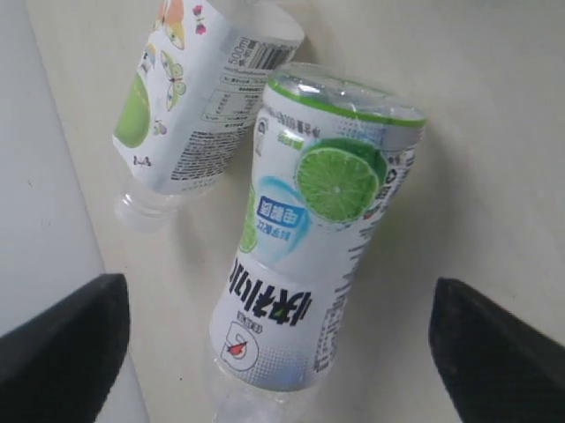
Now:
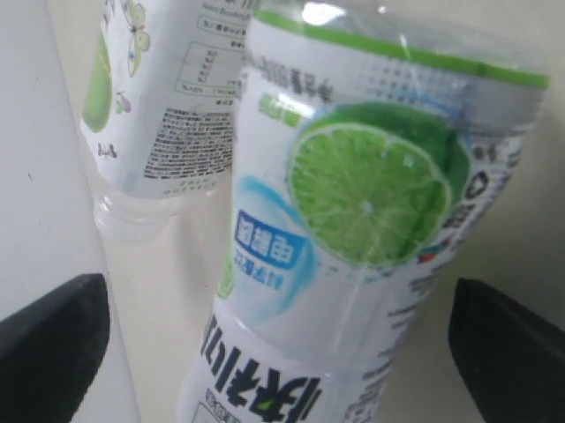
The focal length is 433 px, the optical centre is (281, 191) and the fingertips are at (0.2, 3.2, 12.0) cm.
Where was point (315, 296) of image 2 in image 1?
[309, 242]
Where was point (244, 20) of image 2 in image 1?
[248, 75]
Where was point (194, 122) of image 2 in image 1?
[209, 140]
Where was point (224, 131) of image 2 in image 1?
[227, 144]
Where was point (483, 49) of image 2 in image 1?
[390, 110]
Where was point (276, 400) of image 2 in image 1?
[285, 308]
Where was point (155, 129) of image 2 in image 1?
[184, 145]
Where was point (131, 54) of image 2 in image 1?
[170, 95]
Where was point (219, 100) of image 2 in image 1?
[227, 124]
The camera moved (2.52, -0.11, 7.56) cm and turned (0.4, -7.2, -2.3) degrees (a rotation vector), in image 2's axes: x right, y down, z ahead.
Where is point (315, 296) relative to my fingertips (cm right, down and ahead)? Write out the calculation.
Same point in image 1: (309, 242)
Lens distortion: small
Corrected for the turn = (309, 242) rotated by (-0.4, 7.2, 2.3) degrees = (362, 248)
Disparity in y = 248 - 296 = -48 px
Pixels from centre = 248 - 191 = 57 px
Depth = (focal length * move down - pixels from centre * move ahead) / disparity = (433 * (-0.11) - 57 * 7.56) / (-48) = (-47.63 - 430.92) / (-48) = -478.55 / (-48) = 10.0 cm
Right of the camera = (x - centre x) * depth / focal length = (315 - 281) * 10.0 / 433 = 0.8 cm
Down from the camera = (y - centre y) * depth / focal length = (296 - 191) * 10.0 / 433 = 2.4 cm
From the fingertips = (right, down, depth) - fingertips = (0.8, 2.4, 10.0) - (0.2, 3.2, 12.0) = (0.6, -0.8, -2.0) cm
Between the fingers? maybe
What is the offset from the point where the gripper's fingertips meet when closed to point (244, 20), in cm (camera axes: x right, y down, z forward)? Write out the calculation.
Same point in image 1: (248, 75)
Lens distortion: small
Corrected for the turn = (248, 75) rotated by (-0.4, 7.2, 2.3) degrees = (307, 78)
Disparity in x = 307 - 244 = 63 px
Pixels from centre = 307 - 281 = 26 px
Depth = (focal length * move right - pixels from centre * move ahead) / disparity = (433 * 2.52 - 26 * 7.56) / 63 = (1091.16 - 196.56) / 63 = 894.6 / 63 = 14.2 cm
Right of the camera = (x - centre x) * depth / focal length = (244 - 281) * 14.2 / 433 = -1.2 cm
Down from the camera = (y - centre y) * depth / focal length = (20 - 191) * 14.2 / 433 = -5.6 cm
From the fingertips = (right, down, depth) - fingertips = (-1.2, -5.6, 14.2) - (0.2, 3.2, 12.0) = (-1.4, -8.8, 2.2) cm
Between the fingers? no
